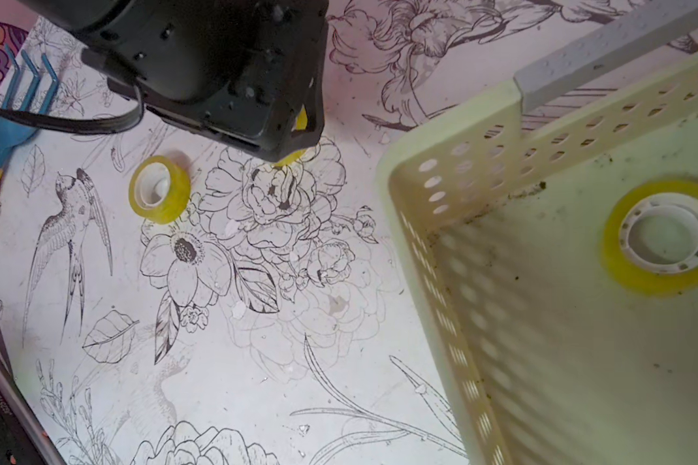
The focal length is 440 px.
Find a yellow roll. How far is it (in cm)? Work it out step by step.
Pixel: (665, 283)
Edges: (658, 180), (678, 292)
Apparent span = √((678 − 658)² + (292 − 180)²) = 114 px
Actual span ≈ 5.0 cm
Depth = focal length × actual span ÷ apparent span = 440 × 5.0 ÷ 114 = 19.3 cm
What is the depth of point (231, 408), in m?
0.30
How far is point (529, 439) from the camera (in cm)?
22.4
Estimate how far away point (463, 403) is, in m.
0.17
